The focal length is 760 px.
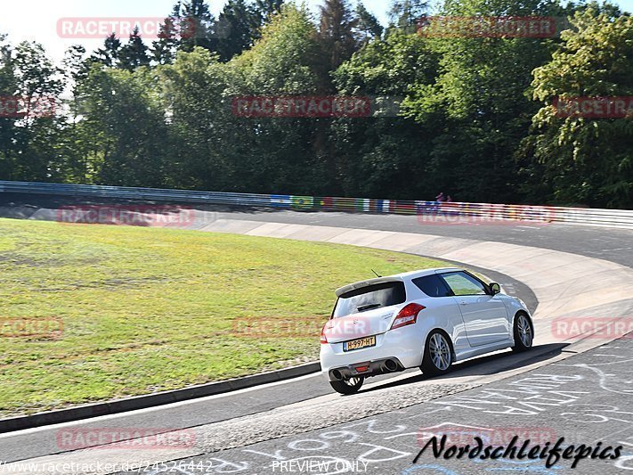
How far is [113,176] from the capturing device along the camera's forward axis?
2856 inches

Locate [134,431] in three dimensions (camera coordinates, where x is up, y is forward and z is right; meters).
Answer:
(-2.55, 9.94, -2.39)

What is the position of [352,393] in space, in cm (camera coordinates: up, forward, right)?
(-241, 1170, 55)

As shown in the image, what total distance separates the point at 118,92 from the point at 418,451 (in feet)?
232

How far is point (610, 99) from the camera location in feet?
166

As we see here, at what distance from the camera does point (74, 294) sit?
67.6 feet

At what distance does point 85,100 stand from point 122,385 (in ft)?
214

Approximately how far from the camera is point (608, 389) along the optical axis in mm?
9067

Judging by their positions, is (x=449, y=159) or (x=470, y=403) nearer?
(x=470, y=403)

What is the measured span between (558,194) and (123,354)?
46239mm

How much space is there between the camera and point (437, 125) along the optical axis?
63.8m

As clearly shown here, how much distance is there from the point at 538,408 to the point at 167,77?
68895 mm

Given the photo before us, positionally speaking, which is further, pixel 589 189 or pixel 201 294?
pixel 589 189

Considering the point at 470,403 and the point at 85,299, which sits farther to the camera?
the point at 85,299

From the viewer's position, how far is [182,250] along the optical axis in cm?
3133

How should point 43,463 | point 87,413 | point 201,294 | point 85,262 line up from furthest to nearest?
point 85,262, point 201,294, point 87,413, point 43,463

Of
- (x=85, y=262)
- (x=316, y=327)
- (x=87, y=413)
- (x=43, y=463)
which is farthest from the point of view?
(x=85, y=262)

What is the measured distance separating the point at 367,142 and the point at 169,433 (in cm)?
5849

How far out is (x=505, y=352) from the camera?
13.3m

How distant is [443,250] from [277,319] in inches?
680

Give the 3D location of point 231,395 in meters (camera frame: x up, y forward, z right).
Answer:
(-2.62, 12.56, -1.40)

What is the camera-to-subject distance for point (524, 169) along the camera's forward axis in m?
58.1

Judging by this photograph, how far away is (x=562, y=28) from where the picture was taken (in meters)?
59.8
